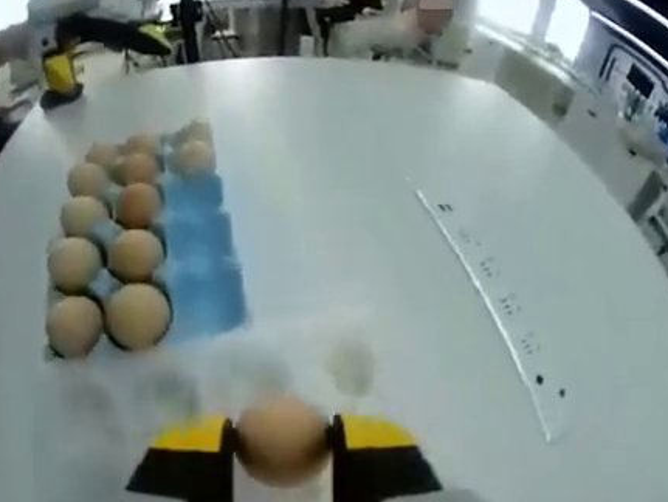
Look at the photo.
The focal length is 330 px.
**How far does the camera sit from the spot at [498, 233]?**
Seen from the camera, the spot at [498, 233] lies at a depth of 0.341 m.

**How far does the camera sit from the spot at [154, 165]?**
Seen from the camera, the spot at [154, 165] lies at a depth of 0.247 m.

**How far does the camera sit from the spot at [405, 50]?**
Seen from the camera, the spot at [405, 50] lies at a depth of 1.862 m.

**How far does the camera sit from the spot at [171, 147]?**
Seen from the camera, the spot at [171, 147] lies at a depth of 0.281 m.

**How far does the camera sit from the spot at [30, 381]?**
Seen from the camera, the spot at [30, 381] lies at a depth of 0.139 m.

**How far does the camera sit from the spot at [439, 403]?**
Seen from the camera, the spot at [439, 403] lies at a depth of 0.205 m.

